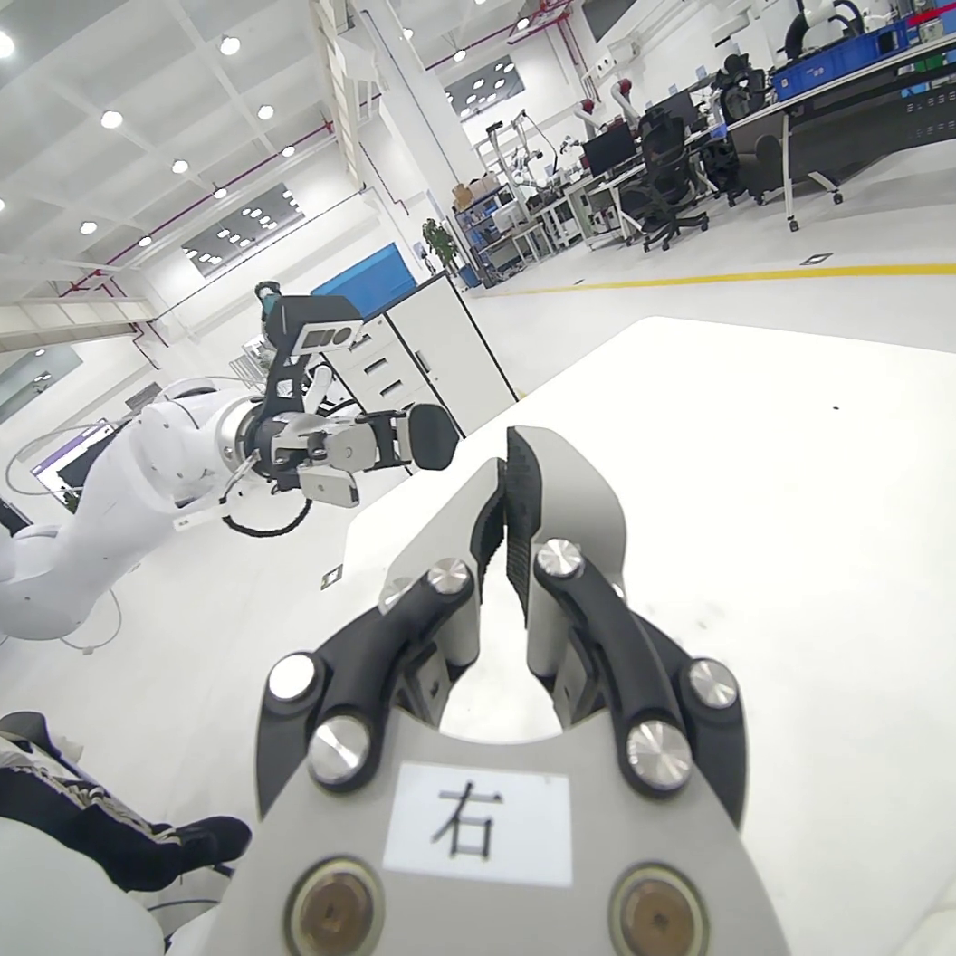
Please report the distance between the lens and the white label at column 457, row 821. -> Approximately 4.8cm.
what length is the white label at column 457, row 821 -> Approximately 2.1cm.
